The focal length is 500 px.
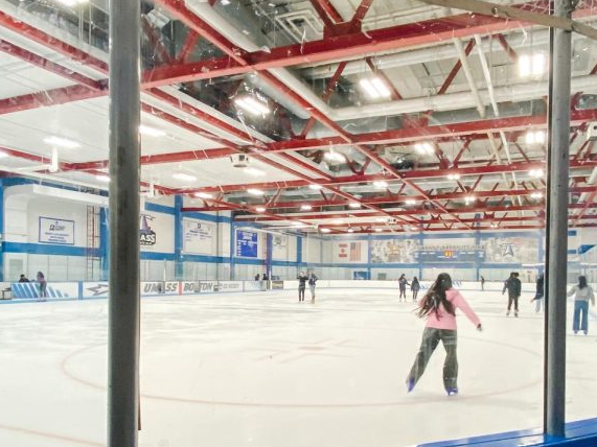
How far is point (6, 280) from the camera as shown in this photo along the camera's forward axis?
1915cm

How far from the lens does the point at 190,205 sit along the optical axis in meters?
23.3

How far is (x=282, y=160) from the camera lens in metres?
14.3

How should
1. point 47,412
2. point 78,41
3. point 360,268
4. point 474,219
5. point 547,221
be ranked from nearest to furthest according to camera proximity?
point 547,221 → point 47,412 → point 78,41 → point 474,219 → point 360,268

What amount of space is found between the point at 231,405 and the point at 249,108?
7588mm

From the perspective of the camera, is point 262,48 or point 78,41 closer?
point 78,41

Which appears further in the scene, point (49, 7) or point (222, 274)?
point (222, 274)

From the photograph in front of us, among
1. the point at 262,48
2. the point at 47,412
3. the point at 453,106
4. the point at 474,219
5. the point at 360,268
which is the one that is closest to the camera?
the point at 47,412

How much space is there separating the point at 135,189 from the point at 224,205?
21.7 m

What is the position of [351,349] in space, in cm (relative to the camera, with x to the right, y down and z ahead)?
(83, 194, 733)

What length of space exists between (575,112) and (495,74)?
3277mm

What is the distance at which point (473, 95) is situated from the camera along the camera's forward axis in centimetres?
798

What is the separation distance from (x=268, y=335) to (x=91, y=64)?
5457 millimetres

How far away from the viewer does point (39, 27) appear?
21.1ft

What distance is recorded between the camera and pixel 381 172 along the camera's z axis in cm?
1520

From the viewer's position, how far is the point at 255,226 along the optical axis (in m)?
30.3

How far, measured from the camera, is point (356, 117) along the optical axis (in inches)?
382

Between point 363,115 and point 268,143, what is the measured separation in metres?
2.96

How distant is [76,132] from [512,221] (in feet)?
78.6

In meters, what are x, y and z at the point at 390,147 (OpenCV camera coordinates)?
(2.49, -1.90, 13.32)

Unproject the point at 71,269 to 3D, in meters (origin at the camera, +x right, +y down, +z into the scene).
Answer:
(-9.37, 2.12, 21.51)

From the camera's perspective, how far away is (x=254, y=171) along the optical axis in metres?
16.4

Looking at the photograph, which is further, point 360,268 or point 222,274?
point 360,268
